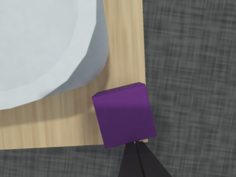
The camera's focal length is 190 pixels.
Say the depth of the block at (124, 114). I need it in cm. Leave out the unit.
11.9
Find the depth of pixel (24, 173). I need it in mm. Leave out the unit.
159
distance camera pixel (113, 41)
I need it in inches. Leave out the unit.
5.9
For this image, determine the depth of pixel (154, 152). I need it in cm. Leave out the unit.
15.8
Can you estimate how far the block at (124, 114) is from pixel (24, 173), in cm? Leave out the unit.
10.8
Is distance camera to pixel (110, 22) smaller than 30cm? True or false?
True
